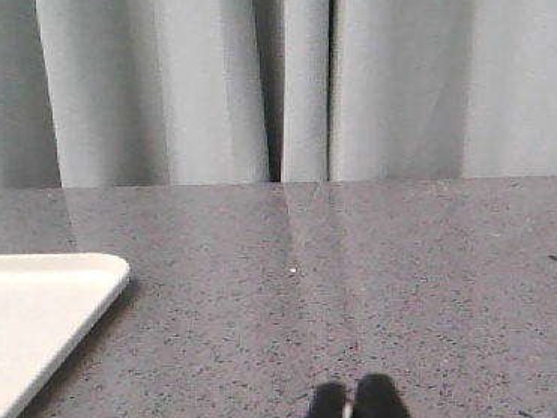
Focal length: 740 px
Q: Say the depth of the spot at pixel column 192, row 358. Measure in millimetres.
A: 361 millimetres
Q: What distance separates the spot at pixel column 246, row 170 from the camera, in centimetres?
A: 65.3 centimetres
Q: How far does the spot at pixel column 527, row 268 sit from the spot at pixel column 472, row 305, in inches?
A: 2.5 inches
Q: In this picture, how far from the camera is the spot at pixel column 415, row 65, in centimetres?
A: 62.3 centimetres
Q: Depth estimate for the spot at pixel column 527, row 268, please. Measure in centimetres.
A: 43.5 centimetres
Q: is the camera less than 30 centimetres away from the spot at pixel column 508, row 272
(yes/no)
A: no
